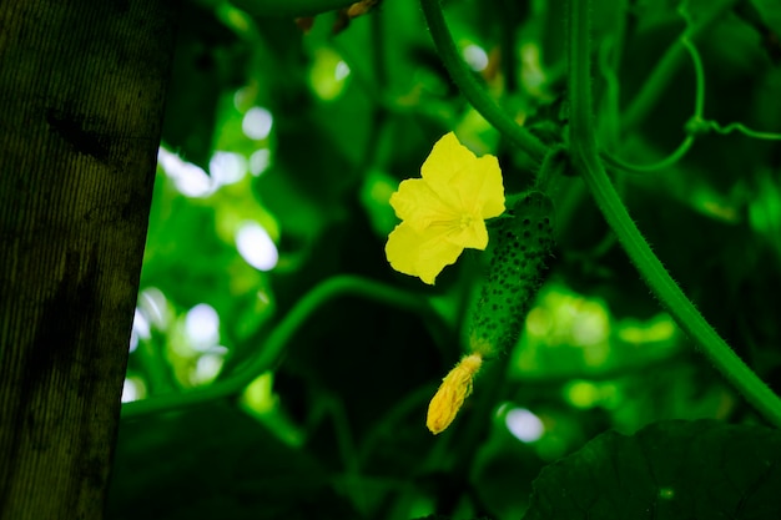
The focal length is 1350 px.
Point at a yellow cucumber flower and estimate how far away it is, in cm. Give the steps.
Location: (444, 210)
Edge pixels: (404, 273), (487, 155)
Apparent size = sqrt((487 - 404)^2 + (273 - 155)^2) = 144 px
Real size: about 4.3 cm
Depth = focal length * real size / apparent size = 1350 * 4.3 / 144 = 40.3 cm
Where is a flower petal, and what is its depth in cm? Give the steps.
Location: (421, 251)
Edge pixels: (386, 247), (458, 255)
Apparent size = sqrt((458 - 386)^2 + (255 - 247)^2) = 72 px
Real size: about 2.2 cm
Depth = focal length * real size / apparent size = 1350 * 2.2 / 72 = 41.3 cm
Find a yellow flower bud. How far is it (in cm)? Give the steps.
Location: (452, 393)
Edge pixels: (431, 430), (475, 354)
Apparent size = sqrt((475 - 431)^2 + (430 - 354)^2) = 88 px
Real size: about 2.6 cm
Depth = focal length * real size / apparent size = 1350 * 2.6 / 88 = 39.9 cm
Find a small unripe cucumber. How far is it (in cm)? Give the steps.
Location: (513, 273)
Edge pixels: (485, 357), (539, 192)
Apparent size = sqrt((539 - 485)^2 + (357 - 192)^2) = 174 px
Real size: about 5.3 cm
Depth = focal length * real size / apparent size = 1350 * 5.3 / 174 = 41.1 cm
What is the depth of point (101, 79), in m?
0.376
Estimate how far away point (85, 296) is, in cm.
36.2
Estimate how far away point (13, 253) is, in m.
0.349
